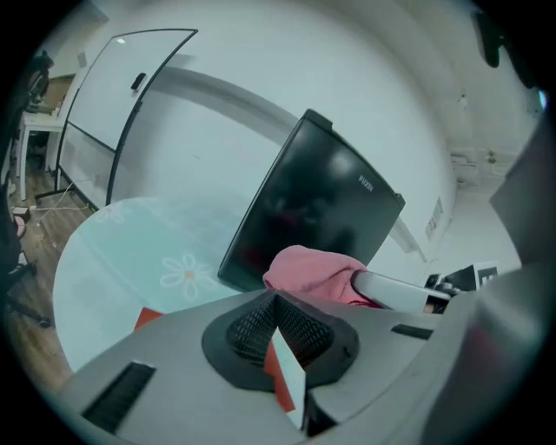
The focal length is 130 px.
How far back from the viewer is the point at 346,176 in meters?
0.263

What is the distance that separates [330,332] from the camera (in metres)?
0.050

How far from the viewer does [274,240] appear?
0.291 metres

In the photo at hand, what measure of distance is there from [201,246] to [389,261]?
6.340ft

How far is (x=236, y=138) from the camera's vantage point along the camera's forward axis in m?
0.736

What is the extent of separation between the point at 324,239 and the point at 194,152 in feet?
3.051

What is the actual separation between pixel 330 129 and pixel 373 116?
91.9 centimetres

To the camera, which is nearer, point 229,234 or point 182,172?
point 229,234

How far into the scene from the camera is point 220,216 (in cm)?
69.8

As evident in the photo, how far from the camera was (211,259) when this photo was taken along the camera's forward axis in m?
0.381

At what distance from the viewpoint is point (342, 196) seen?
27.8 cm

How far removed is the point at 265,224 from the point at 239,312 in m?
0.219

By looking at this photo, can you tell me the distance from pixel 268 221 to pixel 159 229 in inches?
14.57

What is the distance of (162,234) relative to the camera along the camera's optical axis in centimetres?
33.5

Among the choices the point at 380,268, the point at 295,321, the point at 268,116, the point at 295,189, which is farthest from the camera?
the point at 380,268

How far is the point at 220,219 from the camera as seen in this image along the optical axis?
0.668m

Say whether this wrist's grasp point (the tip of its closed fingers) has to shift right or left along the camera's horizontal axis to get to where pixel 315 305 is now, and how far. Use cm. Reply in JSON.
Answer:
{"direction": "right", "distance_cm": 1.8}

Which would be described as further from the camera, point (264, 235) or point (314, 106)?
point (314, 106)

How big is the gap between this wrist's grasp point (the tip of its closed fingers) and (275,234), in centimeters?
18.0

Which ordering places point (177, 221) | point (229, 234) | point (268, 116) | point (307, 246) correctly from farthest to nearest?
point (268, 116) → point (229, 234) → point (177, 221) → point (307, 246)

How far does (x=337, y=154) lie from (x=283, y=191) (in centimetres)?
14.4

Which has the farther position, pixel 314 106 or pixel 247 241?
pixel 314 106

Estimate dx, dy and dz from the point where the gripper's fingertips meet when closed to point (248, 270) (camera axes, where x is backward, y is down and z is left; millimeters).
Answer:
(-198, 64, 80)

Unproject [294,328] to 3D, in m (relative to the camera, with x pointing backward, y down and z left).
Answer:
(-0.076, 0.073, -0.012)

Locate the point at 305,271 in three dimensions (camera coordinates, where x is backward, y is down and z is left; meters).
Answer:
(-0.139, 0.054, -0.031)

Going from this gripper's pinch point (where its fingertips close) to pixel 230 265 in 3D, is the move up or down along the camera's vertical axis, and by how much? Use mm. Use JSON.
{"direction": "down", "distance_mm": 51}

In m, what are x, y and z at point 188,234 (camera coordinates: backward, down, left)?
(-0.417, 0.040, 0.321)
